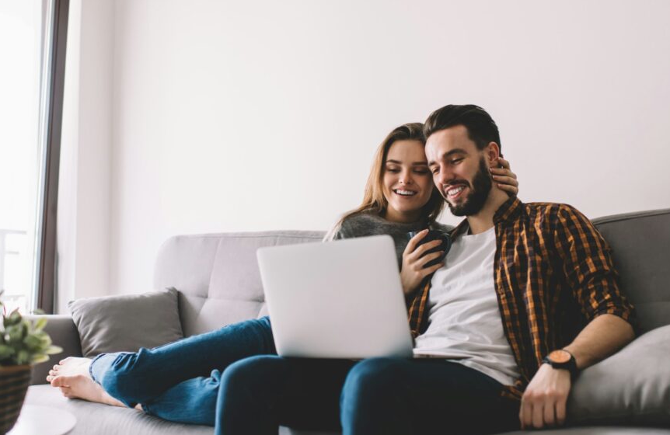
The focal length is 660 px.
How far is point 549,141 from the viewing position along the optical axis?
210cm

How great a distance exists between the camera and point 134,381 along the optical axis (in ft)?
5.04

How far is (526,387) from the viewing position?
1388mm

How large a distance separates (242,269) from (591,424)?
4.46ft

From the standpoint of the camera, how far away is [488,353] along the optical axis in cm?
143

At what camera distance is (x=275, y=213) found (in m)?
2.73

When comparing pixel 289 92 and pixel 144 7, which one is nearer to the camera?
pixel 289 92

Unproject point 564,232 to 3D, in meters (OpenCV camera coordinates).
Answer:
(0.52, 0.03, 1.51)

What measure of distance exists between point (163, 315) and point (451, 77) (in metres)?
1.30

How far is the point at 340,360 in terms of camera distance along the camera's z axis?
4.71 ft

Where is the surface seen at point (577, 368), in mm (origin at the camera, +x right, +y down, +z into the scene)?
(463, 289, 1279)

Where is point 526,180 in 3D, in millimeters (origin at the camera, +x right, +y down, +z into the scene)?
(611, -118, 2140)

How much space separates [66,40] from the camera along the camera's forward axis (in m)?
3.25

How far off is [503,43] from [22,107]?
234 centimetres

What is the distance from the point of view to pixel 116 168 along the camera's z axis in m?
3.31

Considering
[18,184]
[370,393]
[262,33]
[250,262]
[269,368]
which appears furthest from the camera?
[18,184]

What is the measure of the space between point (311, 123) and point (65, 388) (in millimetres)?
1373

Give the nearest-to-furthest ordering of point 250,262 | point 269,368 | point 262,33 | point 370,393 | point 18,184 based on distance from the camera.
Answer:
1. point 370,393
2. point 269,368
3. point 250,262
4. point 262,33
5. point 18,184

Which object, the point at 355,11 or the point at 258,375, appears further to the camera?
the point at 355,11

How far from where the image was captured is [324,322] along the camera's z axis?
128cm

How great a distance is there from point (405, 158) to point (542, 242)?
0.51 m

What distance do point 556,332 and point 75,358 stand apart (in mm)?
1303

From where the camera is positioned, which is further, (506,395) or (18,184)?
(18,184)
